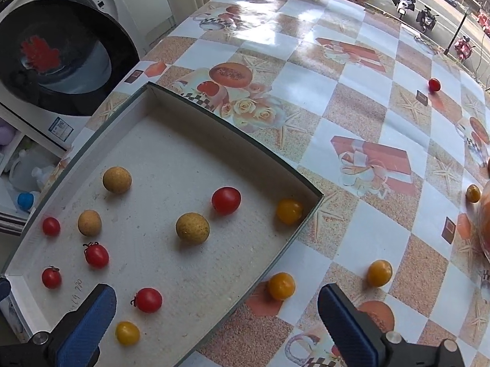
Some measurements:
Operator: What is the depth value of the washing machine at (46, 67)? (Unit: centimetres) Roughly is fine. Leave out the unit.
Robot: 43
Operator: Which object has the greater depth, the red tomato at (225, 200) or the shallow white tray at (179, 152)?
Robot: shallow white tray
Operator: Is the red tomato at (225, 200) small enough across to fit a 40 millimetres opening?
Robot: Yes.
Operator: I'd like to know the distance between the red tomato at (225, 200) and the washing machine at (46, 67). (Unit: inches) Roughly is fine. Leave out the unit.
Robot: 25
